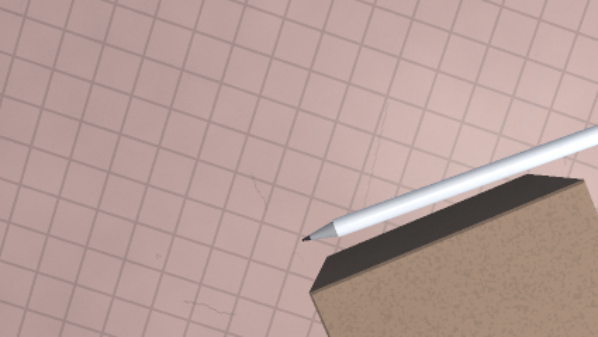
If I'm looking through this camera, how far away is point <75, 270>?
28.1 cm
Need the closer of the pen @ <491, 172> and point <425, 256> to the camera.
point <425, 256>
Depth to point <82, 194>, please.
28.0 cm
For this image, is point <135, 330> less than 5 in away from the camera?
no
